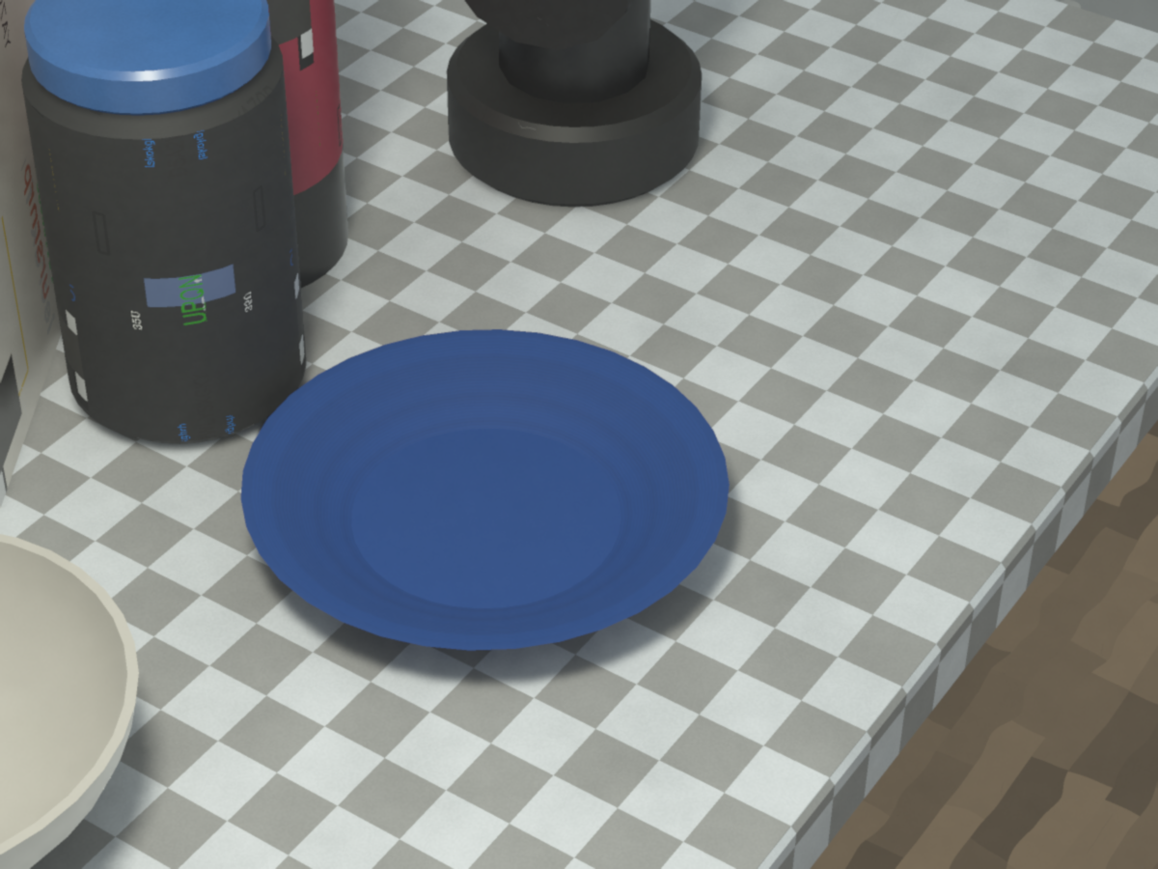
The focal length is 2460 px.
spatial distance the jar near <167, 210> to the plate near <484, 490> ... 13.4 centimetres.
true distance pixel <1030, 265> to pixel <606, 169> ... 15.8 centimetres.
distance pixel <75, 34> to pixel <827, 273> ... 29.0 centimetres.
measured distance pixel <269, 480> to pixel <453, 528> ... 5.9 centimetres.
